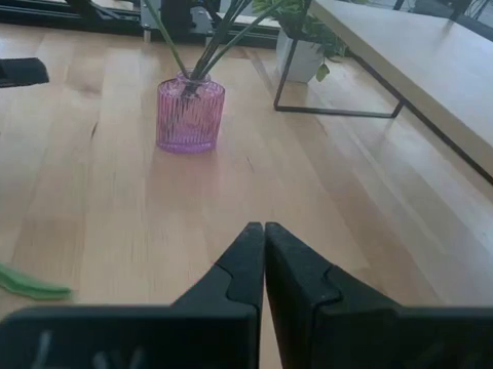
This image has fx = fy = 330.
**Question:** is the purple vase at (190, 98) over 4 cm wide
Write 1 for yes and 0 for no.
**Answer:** 1

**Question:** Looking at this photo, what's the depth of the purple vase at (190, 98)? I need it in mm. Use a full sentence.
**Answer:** From where the picture was taken, the purple vase at (190, 98) is about 300 mm away.

